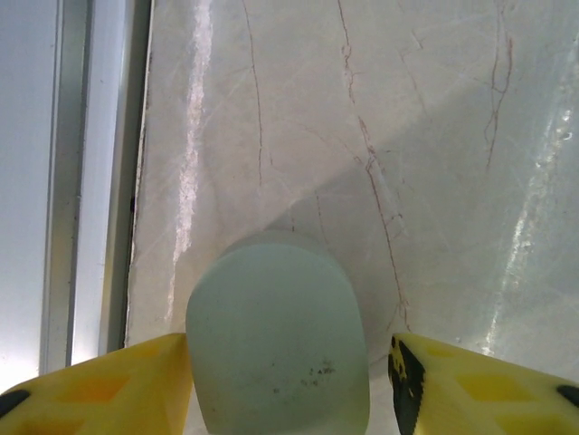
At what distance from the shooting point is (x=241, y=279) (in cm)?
7.7

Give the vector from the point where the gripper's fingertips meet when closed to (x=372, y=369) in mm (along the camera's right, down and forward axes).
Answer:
(24, 9, 12)

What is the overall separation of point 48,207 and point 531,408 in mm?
122

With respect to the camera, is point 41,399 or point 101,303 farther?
point 101,303

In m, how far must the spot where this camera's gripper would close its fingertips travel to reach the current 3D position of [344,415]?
0.02

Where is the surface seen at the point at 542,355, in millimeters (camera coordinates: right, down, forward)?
(74, 39, 101)

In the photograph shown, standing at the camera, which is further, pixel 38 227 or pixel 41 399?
pixel 38 227

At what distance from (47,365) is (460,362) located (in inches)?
4.63

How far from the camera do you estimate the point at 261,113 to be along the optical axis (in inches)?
3.72

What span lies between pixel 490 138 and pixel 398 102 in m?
0.03

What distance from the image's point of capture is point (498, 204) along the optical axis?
0.311 feet

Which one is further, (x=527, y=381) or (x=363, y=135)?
(x=363, y=135)

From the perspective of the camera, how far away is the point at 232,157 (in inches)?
3.81

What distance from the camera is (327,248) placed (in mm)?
97

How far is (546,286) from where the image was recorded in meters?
0.10

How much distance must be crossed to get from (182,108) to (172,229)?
0.03 m

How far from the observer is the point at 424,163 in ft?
0.31

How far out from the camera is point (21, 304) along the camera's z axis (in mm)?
106

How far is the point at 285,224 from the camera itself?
9.9 centimetres

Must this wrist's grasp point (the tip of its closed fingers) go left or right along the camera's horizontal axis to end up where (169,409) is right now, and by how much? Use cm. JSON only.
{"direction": "left", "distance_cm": 2.7}

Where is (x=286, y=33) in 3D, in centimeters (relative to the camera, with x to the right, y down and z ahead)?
(0.0, -4.8, 9.1)

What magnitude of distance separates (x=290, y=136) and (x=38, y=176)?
73 millimetres

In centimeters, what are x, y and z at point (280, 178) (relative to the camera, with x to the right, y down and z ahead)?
(-0.1, -1.1, 9.7)

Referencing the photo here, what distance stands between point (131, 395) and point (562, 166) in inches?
4.47
